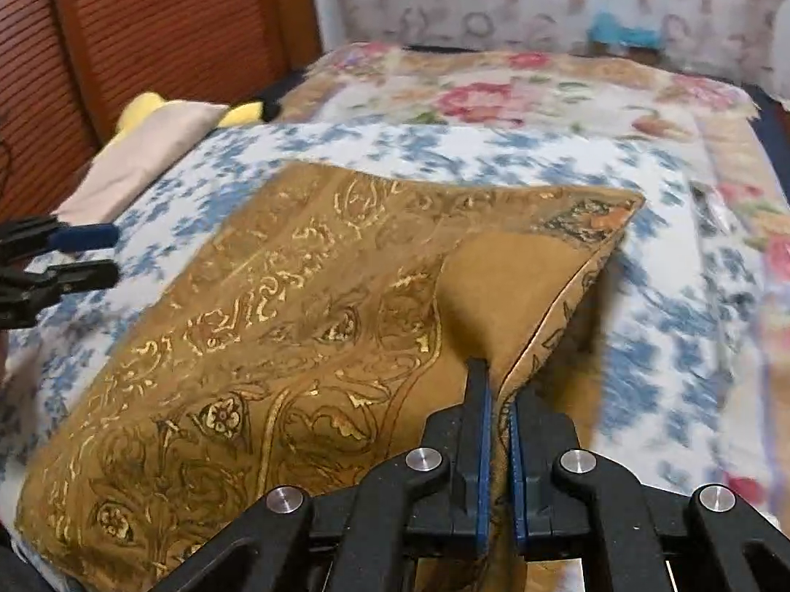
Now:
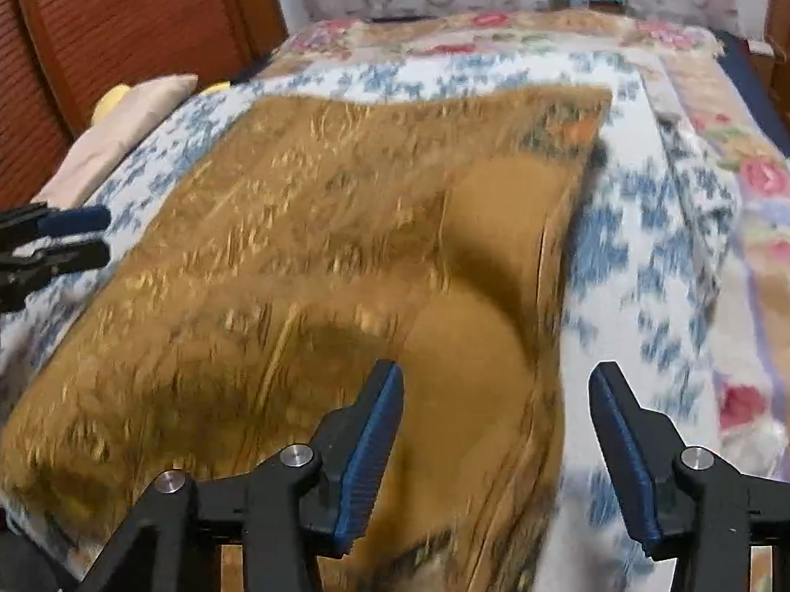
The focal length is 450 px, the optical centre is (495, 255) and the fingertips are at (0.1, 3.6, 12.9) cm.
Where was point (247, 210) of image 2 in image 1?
[261, 279]
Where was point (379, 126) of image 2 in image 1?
[405, 210]
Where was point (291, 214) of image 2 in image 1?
[304, 289]
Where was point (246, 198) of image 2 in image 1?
[263, 268]
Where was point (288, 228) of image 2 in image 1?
[298, 301]
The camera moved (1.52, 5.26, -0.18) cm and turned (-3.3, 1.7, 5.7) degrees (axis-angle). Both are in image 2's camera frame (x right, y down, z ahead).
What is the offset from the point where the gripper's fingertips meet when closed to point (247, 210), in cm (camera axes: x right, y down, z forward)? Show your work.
Same point in image 1: (261, 279)
Lens distortion: too large to triangulate
Depth by eye ~ 25.6 cm
Right of the camera ~ -15.9 cm
Down from the camera ~ -2.9 cm
From the fingertips = (right, down, depth) - fingertips = (-15.9, -2.9, 25.6) - (0.1, 3.6, 12.9) = (-16.0, -6.5, 12.7) cm
Between the fingers? no
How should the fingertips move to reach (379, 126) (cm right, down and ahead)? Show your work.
Same point in image 1: (405, 210)
Lens distortion: too large to triangulate
Depth by eye ~ 30.6 cm
Right of the camera ~ -8.3 cm
Down from the camera ~ -9.3 cm
From the fingertips = (right, down, depth) - fingertips = (-8.3, -9.3, 30.6) - (0.1, 3.6, 12.9) = (-8.4, -12.9, 17.7) cm
Between the fingers? no
